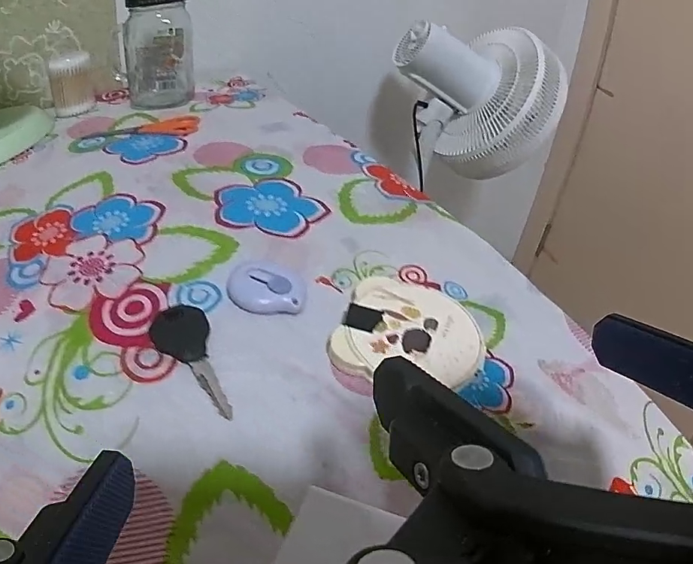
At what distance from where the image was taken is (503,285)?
0.949 feet

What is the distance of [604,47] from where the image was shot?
2.975 ft

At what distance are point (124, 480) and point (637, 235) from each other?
1.199 meters

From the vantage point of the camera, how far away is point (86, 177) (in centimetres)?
34.7

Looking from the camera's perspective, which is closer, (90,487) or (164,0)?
(90,487)

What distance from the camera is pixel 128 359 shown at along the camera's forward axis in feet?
0.684

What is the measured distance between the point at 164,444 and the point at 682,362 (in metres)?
0.198

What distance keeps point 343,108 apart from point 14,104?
54.6 cm

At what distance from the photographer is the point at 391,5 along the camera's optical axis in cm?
71.0

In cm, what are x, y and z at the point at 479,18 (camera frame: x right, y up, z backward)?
(28.5, 54.4, -81.4)

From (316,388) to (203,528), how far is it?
84mm

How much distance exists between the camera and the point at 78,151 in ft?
1.277

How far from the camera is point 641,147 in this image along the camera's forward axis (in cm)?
91.0

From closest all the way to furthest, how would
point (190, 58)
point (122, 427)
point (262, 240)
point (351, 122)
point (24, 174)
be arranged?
1. point (122, 427)
2. point (262, 240)
3. point (24, 174)
4. point (190, 58)
5. point (351, 122)

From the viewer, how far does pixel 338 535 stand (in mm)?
136

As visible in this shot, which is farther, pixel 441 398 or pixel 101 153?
pixel 101 153

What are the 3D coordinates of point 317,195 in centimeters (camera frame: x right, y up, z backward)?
(-2.1, 6.6, -34.8)

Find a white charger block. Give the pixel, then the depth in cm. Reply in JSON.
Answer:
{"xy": [333, 547], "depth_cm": 13.2}
